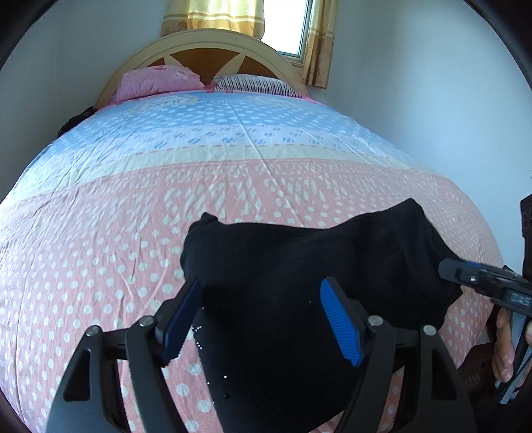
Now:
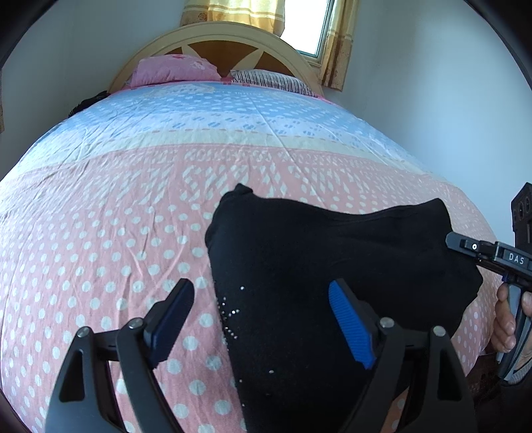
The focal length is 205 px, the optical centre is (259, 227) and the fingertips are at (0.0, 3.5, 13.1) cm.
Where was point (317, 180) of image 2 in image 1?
[292, 191]
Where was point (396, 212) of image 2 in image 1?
[366, 218]
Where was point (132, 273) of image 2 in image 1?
[124, 296]
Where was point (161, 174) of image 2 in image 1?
[145, 198]
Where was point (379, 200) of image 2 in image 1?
[356, 205]
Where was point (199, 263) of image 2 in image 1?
[180, 284]
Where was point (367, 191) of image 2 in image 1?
[344, 197]
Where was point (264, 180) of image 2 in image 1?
[240, 196]
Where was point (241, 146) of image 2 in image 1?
[219, 162]
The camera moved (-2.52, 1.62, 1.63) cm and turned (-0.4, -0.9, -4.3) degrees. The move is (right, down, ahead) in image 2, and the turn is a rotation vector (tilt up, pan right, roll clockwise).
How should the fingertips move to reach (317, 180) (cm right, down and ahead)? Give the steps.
Same point in image 1: (292, 191)
Lens distortion: too large to triangulate
Depth by eye: about 28.0 cm
Right of the camera: about 8.3 cm
Down from the camera: about -6.8 cm
Offset = (right, down, depth) - fingertips = (8.3, -6.8, 28.0) - (0.0, 3.5, 13.1) = (8.3, -10.3, 14.9) cm
Between the fingers? no
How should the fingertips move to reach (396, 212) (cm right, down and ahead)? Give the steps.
Same point in image 1: (366, 218)
Lens distortion: too large to triangulate
Depth by eye: about 19.7 cm
Right of the camera: about 15.8 cm
Down from the camera: about -1.8 cm
Offset = (right, down, depth) - fingertips = (15.8, -1.8, 19.7) - (0.0, 3.5, 13.1) = (15.8, -5.3, 6.6) cm
Between the fingers? no
